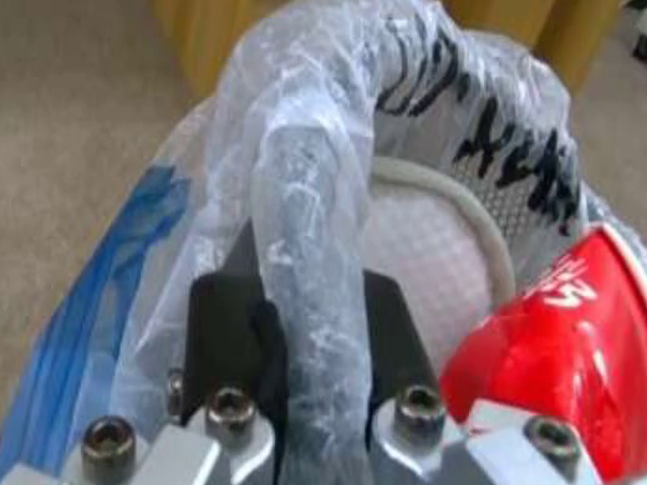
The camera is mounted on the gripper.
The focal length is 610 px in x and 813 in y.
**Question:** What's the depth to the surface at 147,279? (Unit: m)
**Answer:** Somewhere near 0.136 m.

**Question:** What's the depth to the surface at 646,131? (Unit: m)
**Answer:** Somewhere near 1.466 m.

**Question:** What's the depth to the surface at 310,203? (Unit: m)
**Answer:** Somewhere near 0.105 m.

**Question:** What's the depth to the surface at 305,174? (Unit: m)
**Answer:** Somewhere near 0.107 m.

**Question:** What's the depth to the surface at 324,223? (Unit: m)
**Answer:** Somewhere near 0.105 m.

